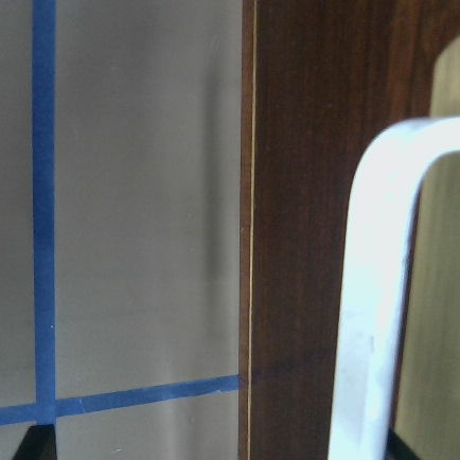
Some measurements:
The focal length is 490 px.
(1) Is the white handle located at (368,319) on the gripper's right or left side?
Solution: Right.
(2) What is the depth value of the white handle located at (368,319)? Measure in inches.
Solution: About 4.8 in.
